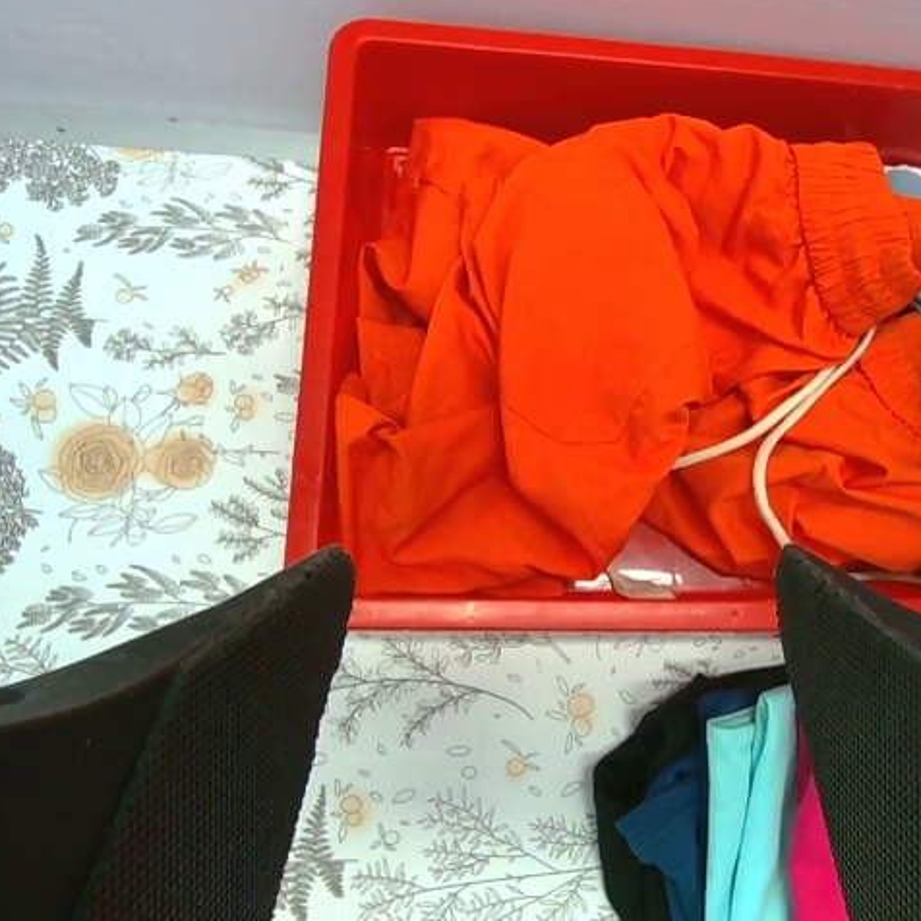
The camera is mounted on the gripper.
> What is the Euclidean distance from the gripper fingertips to the black cloth at column 668, row 732, in millimetres? Just the number.
228
